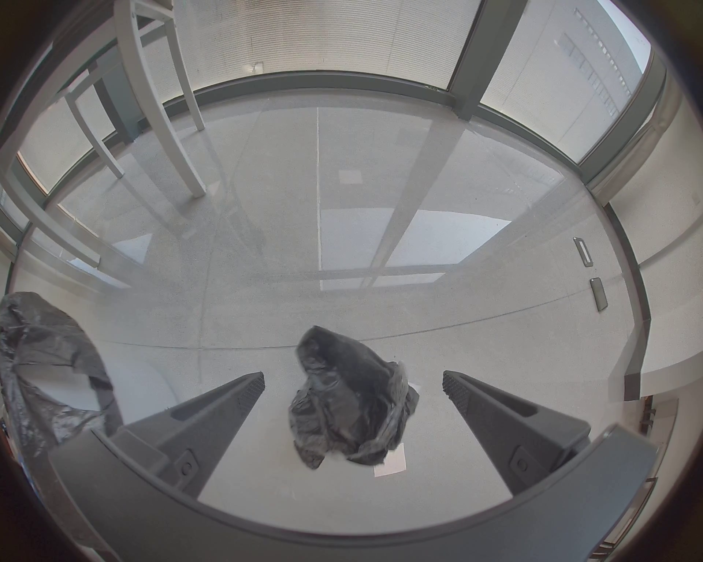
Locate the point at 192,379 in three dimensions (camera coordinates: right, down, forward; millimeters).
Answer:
(-219, 135, 195)

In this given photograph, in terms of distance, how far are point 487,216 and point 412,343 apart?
1.128 feet

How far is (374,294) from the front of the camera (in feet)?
0.879

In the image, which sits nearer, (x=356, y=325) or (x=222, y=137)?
(x=356, y=325)

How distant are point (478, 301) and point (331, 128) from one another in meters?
0.535

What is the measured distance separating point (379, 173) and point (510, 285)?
0.347m

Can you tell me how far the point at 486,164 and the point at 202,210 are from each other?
0.768m

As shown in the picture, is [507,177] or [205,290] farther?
[507,177]

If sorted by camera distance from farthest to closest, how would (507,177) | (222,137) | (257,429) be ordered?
(507,177), (222,137), (257,429)

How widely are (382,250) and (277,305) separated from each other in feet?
0.585

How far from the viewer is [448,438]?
0.199m

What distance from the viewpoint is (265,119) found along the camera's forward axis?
1.410 feet

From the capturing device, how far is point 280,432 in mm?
188

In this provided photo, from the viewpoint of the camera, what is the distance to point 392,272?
0.284m

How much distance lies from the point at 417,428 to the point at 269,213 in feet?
1.308

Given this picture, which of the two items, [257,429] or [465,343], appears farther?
[465,343]

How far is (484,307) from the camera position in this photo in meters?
0.278

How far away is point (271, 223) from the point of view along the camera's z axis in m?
0.296

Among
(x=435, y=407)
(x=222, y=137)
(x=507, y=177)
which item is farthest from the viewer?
(x=507, y=177)

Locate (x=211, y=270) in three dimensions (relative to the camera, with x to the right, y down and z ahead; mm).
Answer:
(-218, -17, 256)

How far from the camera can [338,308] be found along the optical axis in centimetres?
25.6

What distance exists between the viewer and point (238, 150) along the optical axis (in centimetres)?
36.6

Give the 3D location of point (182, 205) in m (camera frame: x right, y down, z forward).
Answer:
(-0.350, -0.158, 0.295)
